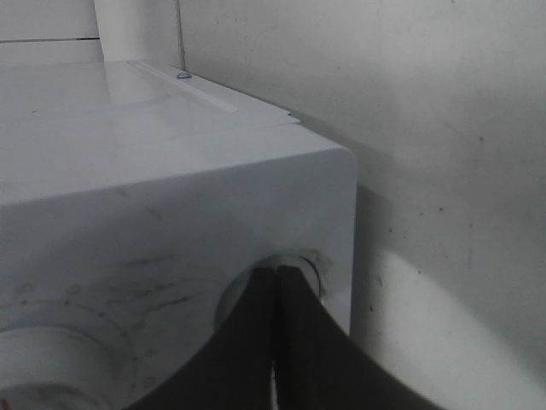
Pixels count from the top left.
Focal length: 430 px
checking depth order, the surface at (310, 247) or the surface at (14, 176) nearer the camera?

The surface at (14, 176)

Can you estimate how far the surface at (443, 253) is from the surface at (421, 370)?

1.8 in

Which one is more distant from the lens: the surface at (350, 302) or the surface at (181, 154)?

The surface at (350, 302)

Depth to the surface at (320, 289), please.

5.2 in

Find the distance between the surface at (443, 253) and the camera.

4.9 in

Tell me how far into the scene the surface at (421, 370) sits, measured from the camera.

5.6 in

